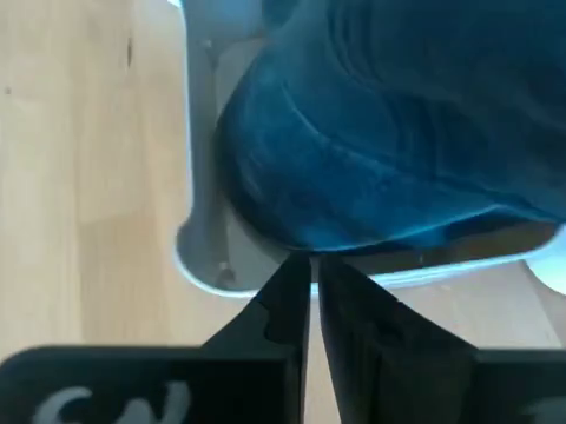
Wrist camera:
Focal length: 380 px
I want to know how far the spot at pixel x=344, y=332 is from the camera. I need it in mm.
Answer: I'd say 83 mm.
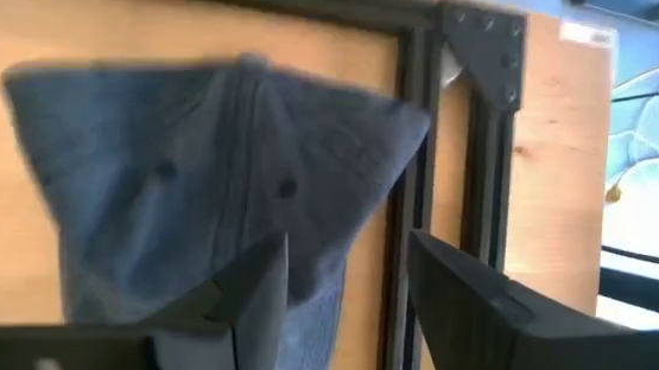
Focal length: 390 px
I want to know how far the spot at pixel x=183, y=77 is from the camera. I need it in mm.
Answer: I'd say 189 mm.
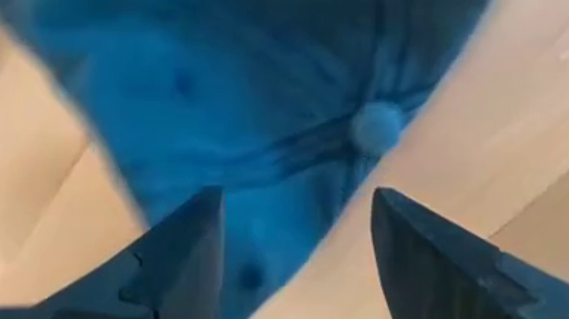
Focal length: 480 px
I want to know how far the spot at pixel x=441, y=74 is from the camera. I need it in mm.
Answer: I'd say 160 mm.
